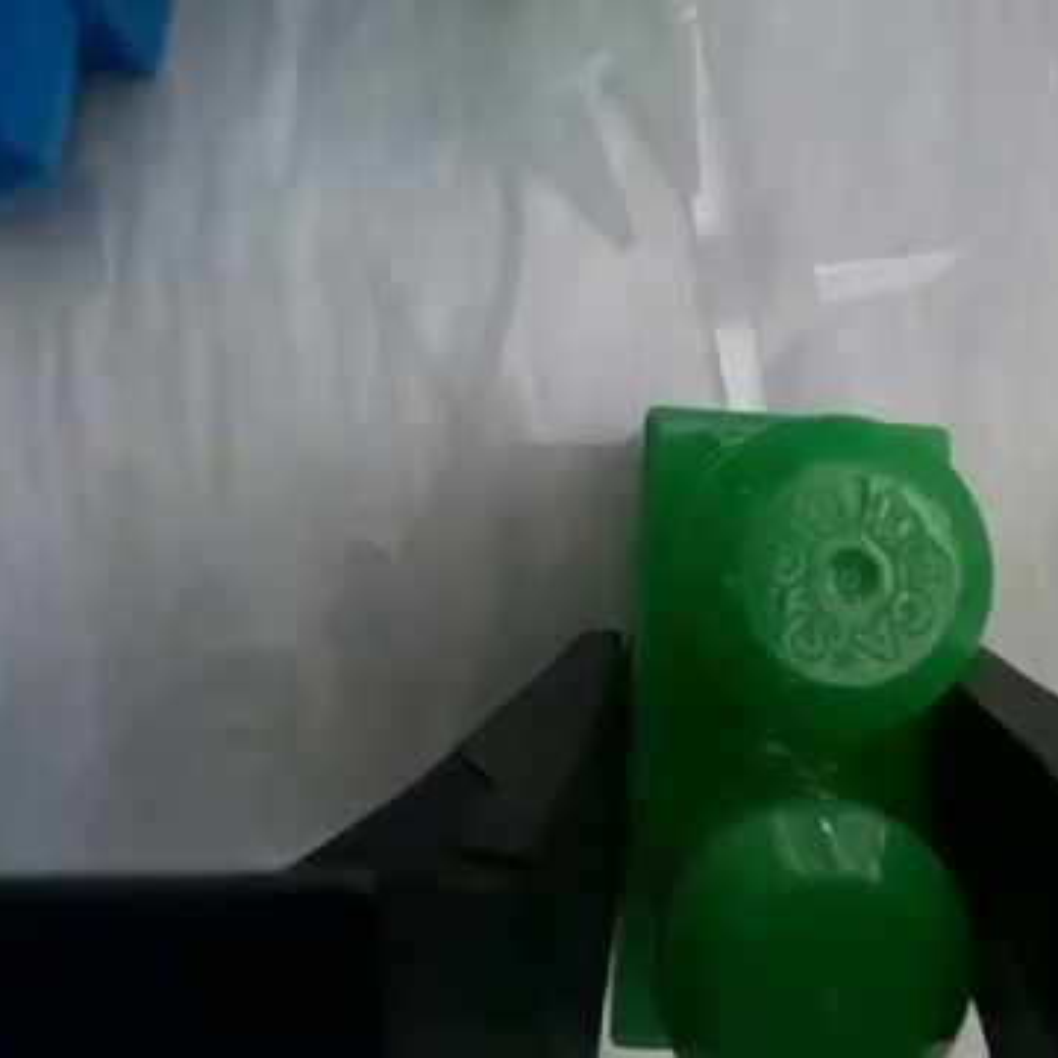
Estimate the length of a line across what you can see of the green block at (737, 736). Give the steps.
Real span ≈ 2.6 cm
Edges: (632, 732), (926, 745)
Span in the image = √((926 − 632)² + (745 − 732)²) = 294 px
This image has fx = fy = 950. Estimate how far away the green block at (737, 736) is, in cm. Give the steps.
Distance = focal length × real span ÷ span in the image = 950 × 2.6 ÷ 294 = 8.4 cm
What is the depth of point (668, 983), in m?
0.07
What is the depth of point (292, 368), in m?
0.11
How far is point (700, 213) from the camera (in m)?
0.12
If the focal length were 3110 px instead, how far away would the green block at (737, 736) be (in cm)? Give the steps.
Distance = focal length × real span ÷ span in the image = 3110 × 2.6 ÷ 294 = 27.5 cm
